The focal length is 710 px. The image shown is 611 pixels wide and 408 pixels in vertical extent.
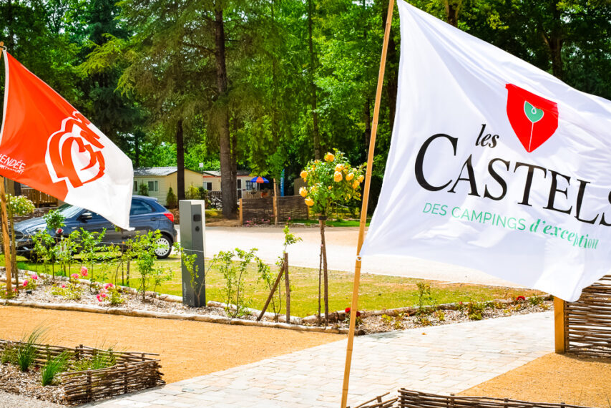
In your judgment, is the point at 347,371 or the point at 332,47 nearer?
the point at 347,371

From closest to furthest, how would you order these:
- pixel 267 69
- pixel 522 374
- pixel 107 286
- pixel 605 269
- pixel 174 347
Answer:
pixel 605 269 → pixel 522 374 → pixel 174 347 → pixel 107 286 → pixel 267 69

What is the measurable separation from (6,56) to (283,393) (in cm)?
502

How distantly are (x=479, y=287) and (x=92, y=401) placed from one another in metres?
9.27

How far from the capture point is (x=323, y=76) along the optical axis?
46574 millimetres

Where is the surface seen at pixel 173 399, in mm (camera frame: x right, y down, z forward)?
(-1174, 1734, 6325)

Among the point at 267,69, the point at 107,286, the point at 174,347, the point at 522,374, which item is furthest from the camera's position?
the point at 267,69

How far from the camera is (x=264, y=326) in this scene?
9891 millimetres

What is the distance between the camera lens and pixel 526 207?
450 centimetres

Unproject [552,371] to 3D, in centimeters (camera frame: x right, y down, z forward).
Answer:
(255, 173, 729)

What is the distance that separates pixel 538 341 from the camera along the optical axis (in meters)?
8.86

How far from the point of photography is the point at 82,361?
685cm

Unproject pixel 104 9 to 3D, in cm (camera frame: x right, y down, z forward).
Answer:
(-1373, -1329, 4849)

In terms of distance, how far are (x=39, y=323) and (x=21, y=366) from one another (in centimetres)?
322

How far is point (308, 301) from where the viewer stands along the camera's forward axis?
1212cm

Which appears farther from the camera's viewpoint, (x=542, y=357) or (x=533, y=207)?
(x=542, y=357)

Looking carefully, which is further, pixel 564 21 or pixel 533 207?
pixel 564 21

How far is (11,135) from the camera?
7959 millimetres

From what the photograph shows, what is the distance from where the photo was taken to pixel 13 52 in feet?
123

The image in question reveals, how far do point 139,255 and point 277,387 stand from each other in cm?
607

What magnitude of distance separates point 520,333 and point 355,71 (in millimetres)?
33030

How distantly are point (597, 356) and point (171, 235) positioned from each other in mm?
13458

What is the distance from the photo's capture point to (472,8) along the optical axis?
38.9m
